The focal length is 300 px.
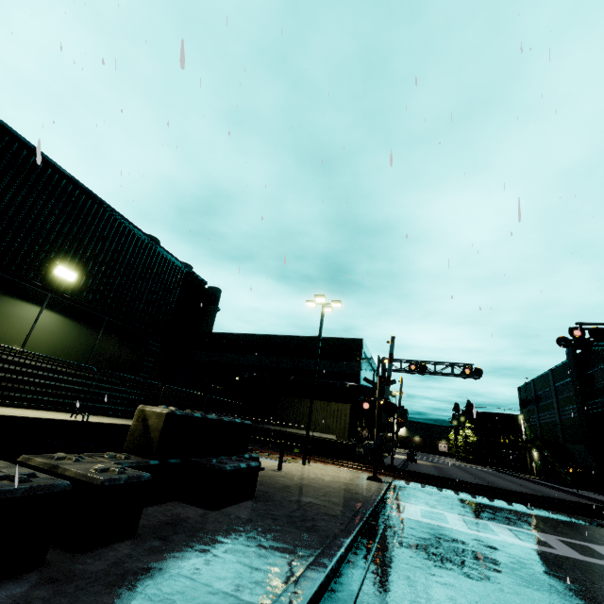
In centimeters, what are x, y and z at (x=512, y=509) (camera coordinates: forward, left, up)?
(1483, -1036, -1017)

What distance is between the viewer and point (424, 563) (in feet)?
20.0

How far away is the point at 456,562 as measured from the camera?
21.2 ft

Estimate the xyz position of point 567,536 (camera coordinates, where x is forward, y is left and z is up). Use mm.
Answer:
(10656, -9374, -8275)

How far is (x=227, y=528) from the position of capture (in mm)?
5570

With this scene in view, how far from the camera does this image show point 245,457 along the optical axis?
31.4 ft

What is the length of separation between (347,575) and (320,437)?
19.2 metres

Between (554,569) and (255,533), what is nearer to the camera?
(255,533)

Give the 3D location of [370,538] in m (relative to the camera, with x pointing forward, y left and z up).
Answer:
(6.89, -1.56, -5.40)

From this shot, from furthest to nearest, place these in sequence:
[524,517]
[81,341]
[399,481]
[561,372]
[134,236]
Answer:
1. [561,372]
2. [399,481]
3. [524,517]
4. [134,236]
5. [81,341]

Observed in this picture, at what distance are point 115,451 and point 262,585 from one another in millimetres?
4428

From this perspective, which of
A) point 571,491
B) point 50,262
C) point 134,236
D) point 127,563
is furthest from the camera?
point 571,491

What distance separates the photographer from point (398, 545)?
691 cm

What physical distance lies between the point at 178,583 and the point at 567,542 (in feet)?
41.7

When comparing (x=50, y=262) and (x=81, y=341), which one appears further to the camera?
(x=81, y=341)

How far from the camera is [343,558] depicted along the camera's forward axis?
5359mm

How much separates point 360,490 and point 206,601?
9904 millimetres

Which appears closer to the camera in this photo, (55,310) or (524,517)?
(55,310)

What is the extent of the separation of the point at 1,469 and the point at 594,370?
47299 mm

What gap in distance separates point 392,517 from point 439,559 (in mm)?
3169

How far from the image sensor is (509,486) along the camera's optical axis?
90.2ft

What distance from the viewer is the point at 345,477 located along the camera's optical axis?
14773 mm

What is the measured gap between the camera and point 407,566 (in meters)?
5.82
